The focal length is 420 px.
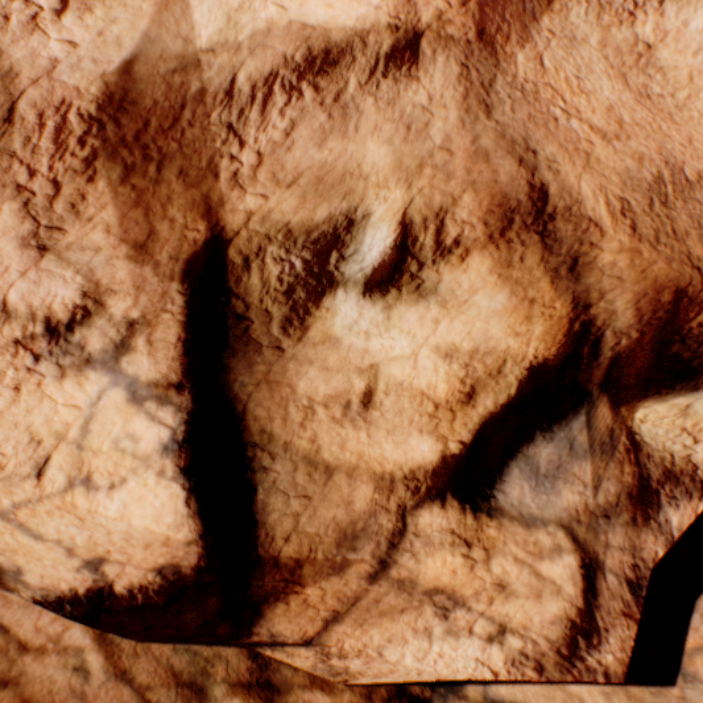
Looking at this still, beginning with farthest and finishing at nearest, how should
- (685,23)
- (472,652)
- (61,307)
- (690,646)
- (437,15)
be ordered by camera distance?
(690,646), (685,23), (472,652), (437,15), (61,307)

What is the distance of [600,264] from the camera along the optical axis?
2424mm

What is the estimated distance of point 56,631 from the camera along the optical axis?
2469mm

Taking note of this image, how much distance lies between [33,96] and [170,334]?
1226 mm

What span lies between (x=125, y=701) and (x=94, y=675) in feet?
0.76

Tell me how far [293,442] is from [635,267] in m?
2.17

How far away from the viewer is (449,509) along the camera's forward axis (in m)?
2.48

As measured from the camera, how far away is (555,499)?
2740 millimetres

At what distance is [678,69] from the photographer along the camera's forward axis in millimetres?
3139

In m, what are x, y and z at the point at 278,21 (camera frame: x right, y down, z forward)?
(-0.35, -1.58, 2.01)

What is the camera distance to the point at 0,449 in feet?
6.32

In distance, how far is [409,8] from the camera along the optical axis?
2185 mm

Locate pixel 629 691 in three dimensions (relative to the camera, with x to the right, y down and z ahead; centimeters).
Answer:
(225, 276, 349)

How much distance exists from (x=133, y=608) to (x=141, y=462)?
0.99m

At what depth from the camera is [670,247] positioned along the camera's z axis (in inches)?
98.4

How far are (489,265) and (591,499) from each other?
5.70 feet

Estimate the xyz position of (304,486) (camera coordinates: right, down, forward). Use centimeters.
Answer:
(-26, 74, 232)

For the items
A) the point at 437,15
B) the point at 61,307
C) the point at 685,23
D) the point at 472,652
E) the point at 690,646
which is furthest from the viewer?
the point at 690,646

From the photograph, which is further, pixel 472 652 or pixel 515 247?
pixel 472 652

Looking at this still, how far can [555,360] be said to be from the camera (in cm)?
266

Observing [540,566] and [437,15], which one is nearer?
[437,15]

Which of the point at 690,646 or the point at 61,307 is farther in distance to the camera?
the point at 690,646

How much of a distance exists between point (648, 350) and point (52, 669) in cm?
398
